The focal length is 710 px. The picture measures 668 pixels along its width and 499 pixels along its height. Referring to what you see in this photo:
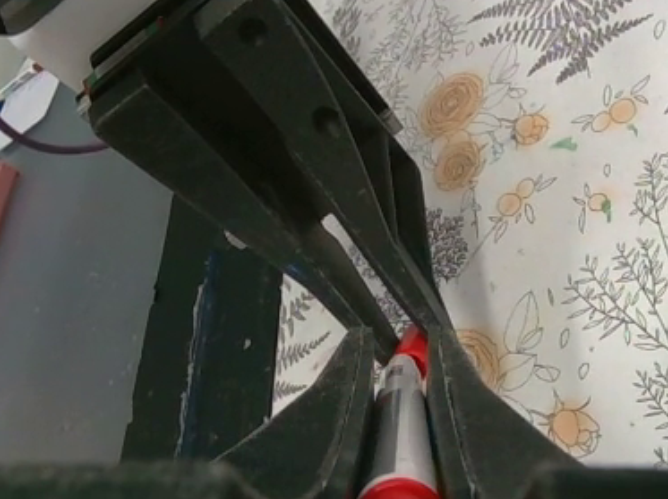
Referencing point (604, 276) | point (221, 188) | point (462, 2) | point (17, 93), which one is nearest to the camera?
point (221, 188)

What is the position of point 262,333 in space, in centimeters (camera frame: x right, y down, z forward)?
(-3.7, 4.5, 38.2)

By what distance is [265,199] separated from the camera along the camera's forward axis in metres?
0.222

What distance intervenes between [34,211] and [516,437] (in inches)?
27.62

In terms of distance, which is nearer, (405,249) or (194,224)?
(405,249)

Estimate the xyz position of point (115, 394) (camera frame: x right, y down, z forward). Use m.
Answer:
(-0.136, 0.091, 0.457)

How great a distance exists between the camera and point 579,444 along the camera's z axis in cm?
23.1

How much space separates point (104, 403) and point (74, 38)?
0.307 m

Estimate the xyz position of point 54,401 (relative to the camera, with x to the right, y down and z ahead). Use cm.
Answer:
(-19.3, 10.6, 51.0)

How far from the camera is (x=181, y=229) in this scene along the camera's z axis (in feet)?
1.617

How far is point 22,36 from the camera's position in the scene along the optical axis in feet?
0.657

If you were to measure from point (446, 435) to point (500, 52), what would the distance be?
0.962 feet

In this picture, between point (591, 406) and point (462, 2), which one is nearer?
point (591, 406)

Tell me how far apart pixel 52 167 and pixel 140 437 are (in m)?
0.414

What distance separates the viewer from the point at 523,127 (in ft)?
1.032

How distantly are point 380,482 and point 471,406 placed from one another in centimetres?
2.5

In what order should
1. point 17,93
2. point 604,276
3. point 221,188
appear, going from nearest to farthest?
point 221,188 < point 604,276 < point 17,93

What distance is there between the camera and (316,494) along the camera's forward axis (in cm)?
6.7

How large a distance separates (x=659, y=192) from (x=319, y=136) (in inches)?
5.25

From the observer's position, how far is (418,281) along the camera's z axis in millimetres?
219

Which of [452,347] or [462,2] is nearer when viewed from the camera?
[452,347]

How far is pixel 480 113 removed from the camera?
0.339 m

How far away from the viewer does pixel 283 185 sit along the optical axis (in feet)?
0.805
